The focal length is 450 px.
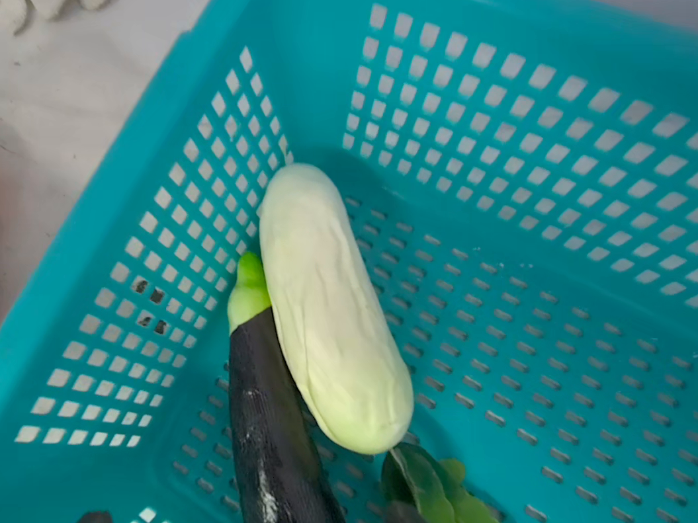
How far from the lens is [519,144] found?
8.20 inches

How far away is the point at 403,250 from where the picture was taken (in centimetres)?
25.3

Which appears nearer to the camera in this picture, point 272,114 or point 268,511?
point 268,511

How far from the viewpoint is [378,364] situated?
19.0 cm

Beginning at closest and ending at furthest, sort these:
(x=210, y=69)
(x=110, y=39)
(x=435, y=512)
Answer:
(x=210, y=69)
(x=435, y=512)
(x=110, y=39)

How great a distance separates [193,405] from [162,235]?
0.323ft

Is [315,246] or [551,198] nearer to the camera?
[315,246]

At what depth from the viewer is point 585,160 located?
7.99 inches

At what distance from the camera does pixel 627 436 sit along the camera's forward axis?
9.38 inches

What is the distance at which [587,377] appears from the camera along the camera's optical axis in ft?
0.80

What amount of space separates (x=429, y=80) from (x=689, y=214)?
108mm

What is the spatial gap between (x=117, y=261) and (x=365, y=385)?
0.356ft

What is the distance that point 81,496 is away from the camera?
166mm

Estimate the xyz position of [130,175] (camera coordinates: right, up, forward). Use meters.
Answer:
(-0.076, 0.028, 0.144)

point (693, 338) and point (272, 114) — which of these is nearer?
point (272, 114)

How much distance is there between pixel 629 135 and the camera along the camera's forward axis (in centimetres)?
18.9

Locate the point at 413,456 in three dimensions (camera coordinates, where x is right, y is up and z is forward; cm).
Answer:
(2.6, -8.1, 20.6)

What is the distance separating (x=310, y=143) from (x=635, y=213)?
144mm

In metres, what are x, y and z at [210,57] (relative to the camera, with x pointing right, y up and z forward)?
(-0.051, 0.070, 0.158)

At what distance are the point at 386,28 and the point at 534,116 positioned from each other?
65mm

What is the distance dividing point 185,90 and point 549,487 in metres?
0.23

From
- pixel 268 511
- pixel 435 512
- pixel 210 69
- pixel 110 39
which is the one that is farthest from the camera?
pixel 110 39

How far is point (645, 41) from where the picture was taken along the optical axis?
16.6cm
